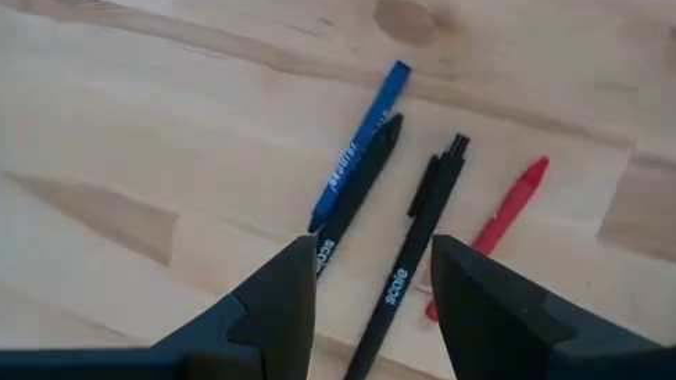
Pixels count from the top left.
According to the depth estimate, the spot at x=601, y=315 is 19.7 centimetres from the camera.
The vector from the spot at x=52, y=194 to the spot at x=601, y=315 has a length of 28.1 centimetres.
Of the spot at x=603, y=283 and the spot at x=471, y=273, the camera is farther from the spot at x=603, y=283.
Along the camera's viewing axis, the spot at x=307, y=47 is 19.7 centimetres out.
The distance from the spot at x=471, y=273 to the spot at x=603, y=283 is 14.3 centimetres.
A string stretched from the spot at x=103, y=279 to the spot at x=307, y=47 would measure 17.2 centimetres.
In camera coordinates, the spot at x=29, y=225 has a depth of 25.4 centimetres.
